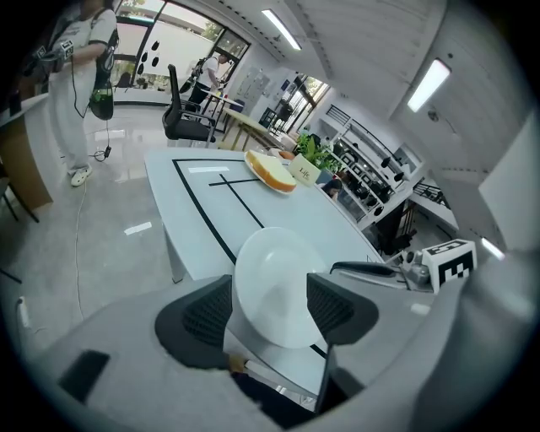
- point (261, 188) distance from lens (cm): 28.1
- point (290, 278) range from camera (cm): 16.2
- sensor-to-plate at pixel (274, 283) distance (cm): 14.5
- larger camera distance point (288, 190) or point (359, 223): point (359, 223)
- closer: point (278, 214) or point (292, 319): point (292, 319)
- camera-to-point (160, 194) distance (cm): 14.0
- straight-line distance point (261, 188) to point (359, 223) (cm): 372.0
